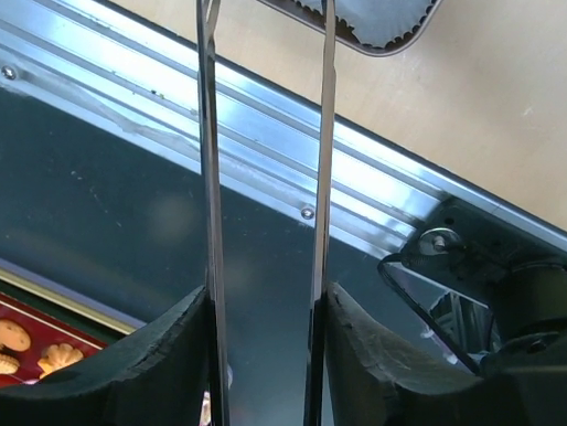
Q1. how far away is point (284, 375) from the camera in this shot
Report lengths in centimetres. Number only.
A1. 47.1

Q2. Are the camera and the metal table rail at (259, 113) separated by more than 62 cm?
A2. No.

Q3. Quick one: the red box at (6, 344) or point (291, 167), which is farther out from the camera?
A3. red box at (6, 344)

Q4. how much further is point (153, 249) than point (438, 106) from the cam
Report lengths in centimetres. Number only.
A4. 12.3

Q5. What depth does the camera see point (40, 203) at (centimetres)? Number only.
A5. 39.2

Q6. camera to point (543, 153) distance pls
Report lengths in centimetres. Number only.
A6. 27.8

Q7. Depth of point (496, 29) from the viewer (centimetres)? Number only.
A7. 24.3

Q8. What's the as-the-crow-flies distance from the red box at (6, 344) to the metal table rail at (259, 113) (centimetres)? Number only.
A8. 39.1

